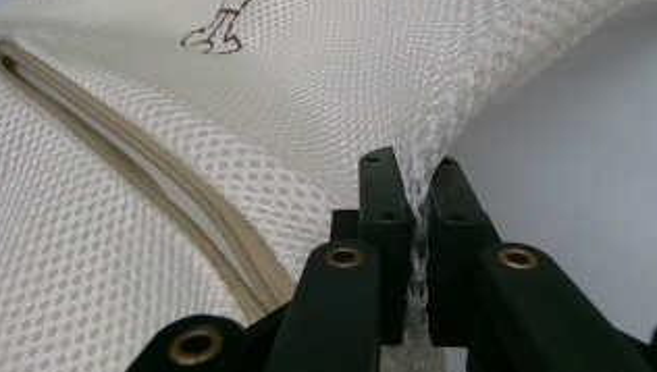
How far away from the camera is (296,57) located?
213mm

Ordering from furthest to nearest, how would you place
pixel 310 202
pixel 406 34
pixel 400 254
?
pixel 406 34 > pixel 310 202 > pixel 400 254

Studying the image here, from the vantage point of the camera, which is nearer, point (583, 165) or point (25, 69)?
point (583, 165)

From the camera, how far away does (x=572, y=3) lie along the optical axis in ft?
0.380

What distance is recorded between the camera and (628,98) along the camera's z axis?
0.176 meters

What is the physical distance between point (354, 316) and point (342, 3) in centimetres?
18.5

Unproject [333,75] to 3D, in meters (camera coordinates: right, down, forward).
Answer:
(0.003, -0.049, 0.200)

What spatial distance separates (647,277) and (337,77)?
13.9 centimetres

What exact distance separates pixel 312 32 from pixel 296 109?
45 mm

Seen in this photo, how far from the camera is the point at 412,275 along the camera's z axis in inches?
3.34

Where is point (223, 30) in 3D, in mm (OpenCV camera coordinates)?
(-55, -82, 240)

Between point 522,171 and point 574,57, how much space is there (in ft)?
0.220

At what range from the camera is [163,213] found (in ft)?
0.512

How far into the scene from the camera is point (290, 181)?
4.90 inches

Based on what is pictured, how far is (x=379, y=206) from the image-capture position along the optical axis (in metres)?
0.084

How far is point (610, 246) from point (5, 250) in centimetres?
21.8

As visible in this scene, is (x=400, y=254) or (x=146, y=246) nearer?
(x=400, y=254)

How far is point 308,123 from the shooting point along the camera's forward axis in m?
0.189

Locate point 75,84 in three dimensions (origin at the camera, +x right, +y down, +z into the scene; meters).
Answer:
(-0.105, -0.043, 0.196)

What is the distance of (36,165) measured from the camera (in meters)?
0.193

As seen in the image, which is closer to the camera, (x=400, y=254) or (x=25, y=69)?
(x=400, y=254)

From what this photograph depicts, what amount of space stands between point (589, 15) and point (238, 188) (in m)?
0.111

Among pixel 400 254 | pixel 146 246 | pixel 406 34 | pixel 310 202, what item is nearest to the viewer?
pixel 400 254
